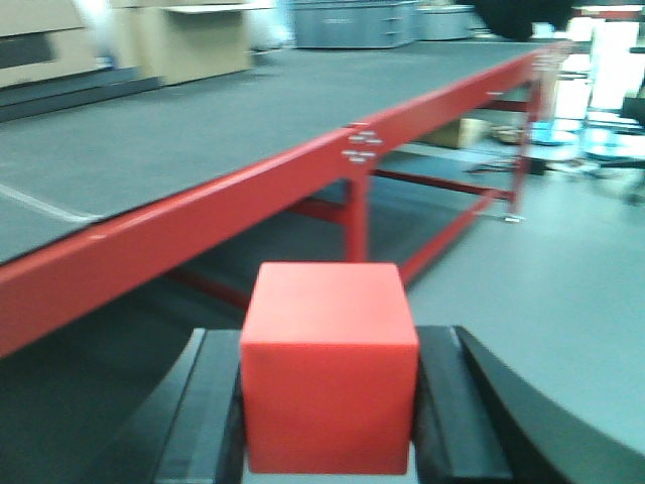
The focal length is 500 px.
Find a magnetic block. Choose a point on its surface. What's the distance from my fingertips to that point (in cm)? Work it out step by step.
Where the fingertips would meet: at (323, 348), depth: about 12.0 cm
Magnetic block: at (330, 374), depth: about 9.7 cm
Ahead = object depth - fingertip depth = 9.7 - 12.0 = -2.3 cm
Right of the fingertips: about 0.1 cm
Down from the fingertips: about -0.1 cm
Total distance = sqrt(ahead^2 + right^2 + down^2) = sqrt((-2.3)^2 + 0.1^2 + (-0.1)^2) = 2.3 cm
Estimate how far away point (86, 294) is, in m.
0.696
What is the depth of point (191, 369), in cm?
9.6
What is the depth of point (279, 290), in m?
0.110
